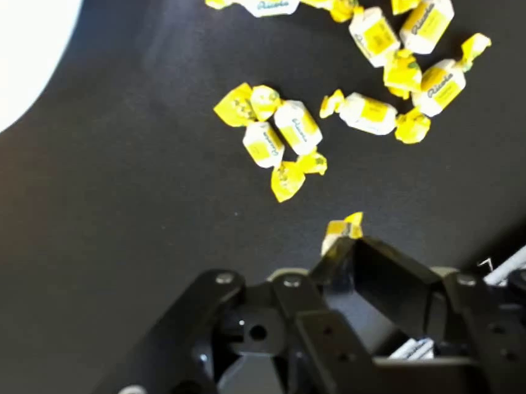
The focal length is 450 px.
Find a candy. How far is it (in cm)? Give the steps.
Pixel: (373, 35)
Opposite edges: (357, 44), (389, 25)
Span in pixels = sqrt((389 - 357)**2 + (44 - 25)**2) = 37 px
True span ~ 1.6 cm
Depth = focal length * true span / span in pixels = 450 * 1.6 / 37 = 19.5 cm
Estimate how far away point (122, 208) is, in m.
0.267
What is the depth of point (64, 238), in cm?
28.0
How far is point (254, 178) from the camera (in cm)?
25.6
